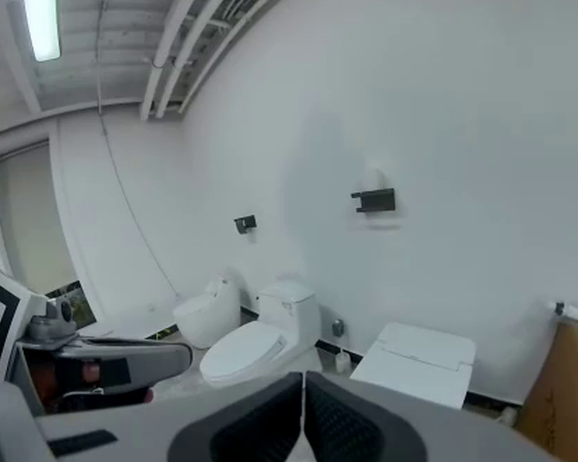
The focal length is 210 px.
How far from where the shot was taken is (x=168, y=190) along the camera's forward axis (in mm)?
2408

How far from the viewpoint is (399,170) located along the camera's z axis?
0.835m

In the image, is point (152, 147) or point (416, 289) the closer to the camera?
point (416, 289)

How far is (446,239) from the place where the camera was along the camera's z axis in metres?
0.731

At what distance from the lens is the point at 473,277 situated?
65.6cm

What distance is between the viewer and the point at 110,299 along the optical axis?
73.75 inches

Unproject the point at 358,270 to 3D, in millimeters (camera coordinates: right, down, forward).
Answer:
(375, 206, 1086)

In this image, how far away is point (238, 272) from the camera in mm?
2185

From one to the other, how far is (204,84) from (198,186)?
112.3 cm

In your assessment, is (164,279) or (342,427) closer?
(342,427)

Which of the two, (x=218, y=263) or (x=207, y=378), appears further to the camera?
(x=218, y=263)

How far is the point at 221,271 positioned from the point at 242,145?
1540mm

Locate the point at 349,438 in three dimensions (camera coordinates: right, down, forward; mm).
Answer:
(23, 78, 54)

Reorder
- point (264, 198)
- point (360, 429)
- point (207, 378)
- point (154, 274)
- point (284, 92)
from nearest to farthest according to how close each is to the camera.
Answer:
1. point (360, 429)
2. point (207, 378)
3. point (284, 92)
4. point (264, 198)
5. point (154, 274)

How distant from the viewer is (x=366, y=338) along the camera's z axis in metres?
1.112

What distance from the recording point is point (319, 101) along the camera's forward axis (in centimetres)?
105.8

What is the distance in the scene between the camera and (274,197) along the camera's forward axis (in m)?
1.485

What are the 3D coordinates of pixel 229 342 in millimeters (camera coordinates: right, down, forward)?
(-351, 628, 1075)

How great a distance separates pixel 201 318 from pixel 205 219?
1251 mm

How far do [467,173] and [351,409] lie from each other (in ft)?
2.968

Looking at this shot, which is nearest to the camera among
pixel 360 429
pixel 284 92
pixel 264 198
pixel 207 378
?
pixel 360 429

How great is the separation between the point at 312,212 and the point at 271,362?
0.870m

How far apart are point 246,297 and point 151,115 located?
2.525 meters
